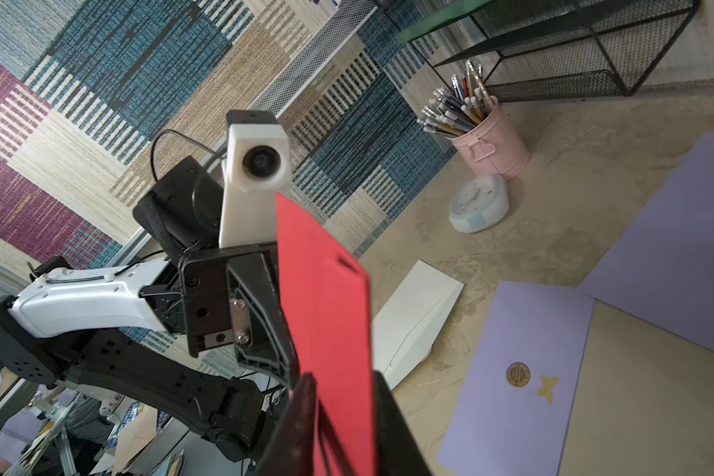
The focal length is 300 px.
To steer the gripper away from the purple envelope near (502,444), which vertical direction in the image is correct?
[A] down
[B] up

B

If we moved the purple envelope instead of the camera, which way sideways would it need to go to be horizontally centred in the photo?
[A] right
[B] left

B

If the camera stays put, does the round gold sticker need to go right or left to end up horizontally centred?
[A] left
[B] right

A

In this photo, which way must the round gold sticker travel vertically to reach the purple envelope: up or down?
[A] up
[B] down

B

